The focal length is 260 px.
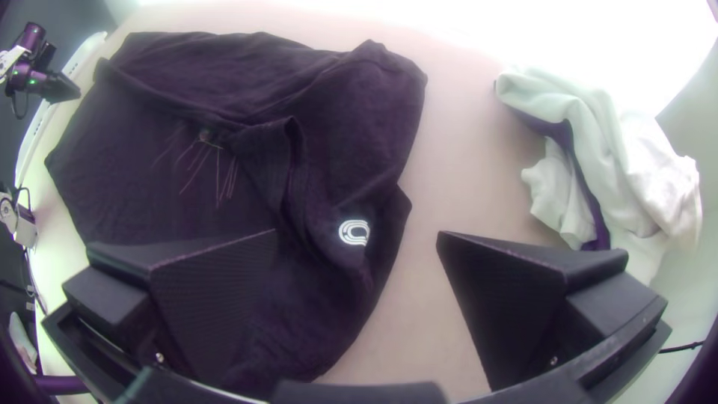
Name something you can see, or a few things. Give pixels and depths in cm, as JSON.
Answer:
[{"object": "small white logo", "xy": [355, 233], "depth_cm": 17.5}]

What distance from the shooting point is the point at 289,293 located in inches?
6.71

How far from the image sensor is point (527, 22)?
1.308 feet

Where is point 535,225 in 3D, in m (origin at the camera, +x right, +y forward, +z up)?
(0.180, 0.214, -0.055)

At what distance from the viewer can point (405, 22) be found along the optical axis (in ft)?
1.133

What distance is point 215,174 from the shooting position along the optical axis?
223 millimetres

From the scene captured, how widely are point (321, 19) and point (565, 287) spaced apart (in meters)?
0.411

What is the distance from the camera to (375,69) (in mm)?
228

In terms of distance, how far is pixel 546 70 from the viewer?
0.191 metres

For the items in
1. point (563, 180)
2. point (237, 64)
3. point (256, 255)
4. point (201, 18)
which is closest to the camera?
point (256, 255)

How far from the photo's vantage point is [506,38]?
354mm

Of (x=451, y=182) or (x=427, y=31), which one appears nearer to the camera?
(x=451, y=182)

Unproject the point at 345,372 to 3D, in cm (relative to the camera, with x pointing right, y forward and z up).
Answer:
(-1.1, 15.8, -15.9)

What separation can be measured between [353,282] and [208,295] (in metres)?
0.122

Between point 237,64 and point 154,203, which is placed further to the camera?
point 237,64

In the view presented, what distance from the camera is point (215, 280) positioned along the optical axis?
60 mm

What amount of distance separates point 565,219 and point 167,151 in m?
0.425

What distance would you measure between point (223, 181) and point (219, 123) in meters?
0.064
